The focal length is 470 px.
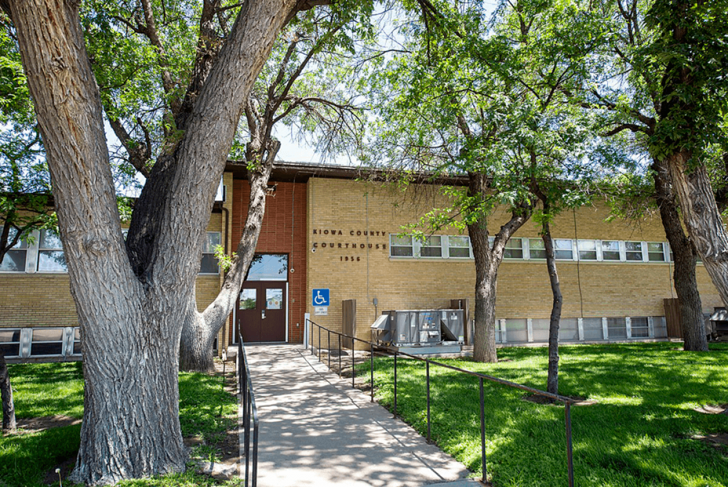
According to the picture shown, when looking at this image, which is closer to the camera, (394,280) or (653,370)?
(653,370)

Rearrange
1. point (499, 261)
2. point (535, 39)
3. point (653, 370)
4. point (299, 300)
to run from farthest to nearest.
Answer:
point (299, 300), point (499, 261), point (653, 370), point (535, 39)

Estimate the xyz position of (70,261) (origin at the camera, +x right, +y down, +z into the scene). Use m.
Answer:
(-2.60, 0.16, 4.16)

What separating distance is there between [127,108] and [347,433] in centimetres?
760

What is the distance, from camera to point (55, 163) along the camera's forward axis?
404 cm

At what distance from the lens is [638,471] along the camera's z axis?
441cm

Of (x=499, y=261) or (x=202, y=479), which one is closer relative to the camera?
(x=202, y=479)

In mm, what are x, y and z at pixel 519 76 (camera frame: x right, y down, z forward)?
(2680, -2879, 8086)

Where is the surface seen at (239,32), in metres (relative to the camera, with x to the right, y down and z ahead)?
(-1.27, -2.14, 4.77)

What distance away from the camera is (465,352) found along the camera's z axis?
48.7 ft

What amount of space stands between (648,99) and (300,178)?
10.5 metres

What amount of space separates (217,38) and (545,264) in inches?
551

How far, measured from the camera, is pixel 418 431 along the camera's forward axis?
6.06m

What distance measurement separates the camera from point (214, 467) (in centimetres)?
471

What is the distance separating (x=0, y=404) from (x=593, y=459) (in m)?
8.29

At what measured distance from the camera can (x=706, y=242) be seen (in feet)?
19.3

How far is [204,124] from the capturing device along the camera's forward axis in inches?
186

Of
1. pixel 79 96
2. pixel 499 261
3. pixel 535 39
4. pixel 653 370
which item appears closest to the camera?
pixel 79 96

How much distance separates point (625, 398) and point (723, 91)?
4803mm

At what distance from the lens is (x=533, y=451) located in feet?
16.3

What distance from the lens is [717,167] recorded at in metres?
12.7

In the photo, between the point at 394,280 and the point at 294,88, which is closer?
the point at 294,88

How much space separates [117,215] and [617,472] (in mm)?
5354
